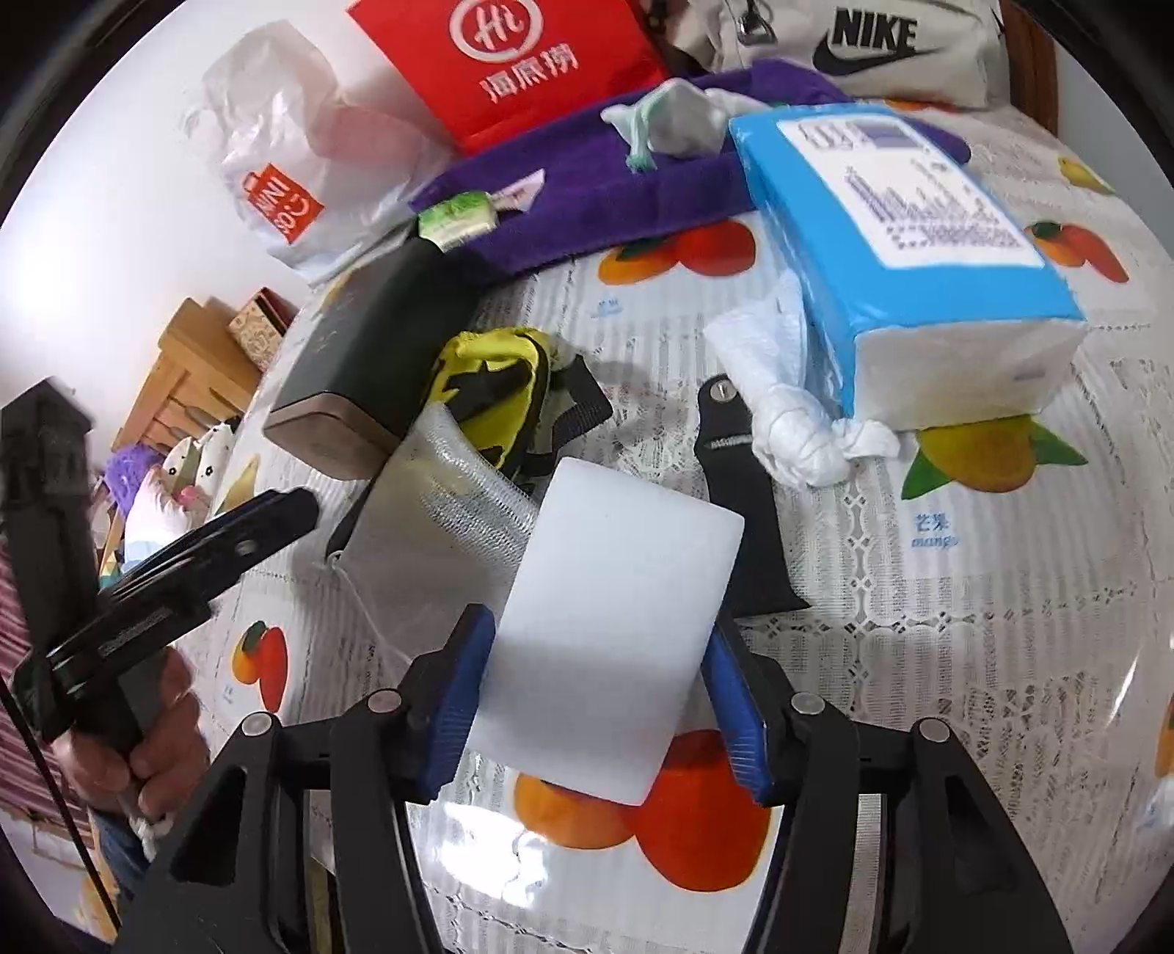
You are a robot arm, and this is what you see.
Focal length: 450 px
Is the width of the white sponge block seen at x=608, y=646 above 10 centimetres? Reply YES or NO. NO
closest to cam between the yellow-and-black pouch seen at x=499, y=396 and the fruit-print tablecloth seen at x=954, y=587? Looks like the fruit-print tablecloth.
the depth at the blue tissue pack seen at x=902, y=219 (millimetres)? The camera is 94 millimetres from the blue tissue pack seen at x=902, y=219.
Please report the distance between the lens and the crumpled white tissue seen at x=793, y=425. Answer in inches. 4.9 inches.
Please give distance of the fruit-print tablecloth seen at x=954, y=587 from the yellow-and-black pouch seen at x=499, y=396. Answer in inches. Roughly 7.1 inches in a straight line.
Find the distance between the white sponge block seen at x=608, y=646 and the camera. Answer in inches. About 4.0 inches.
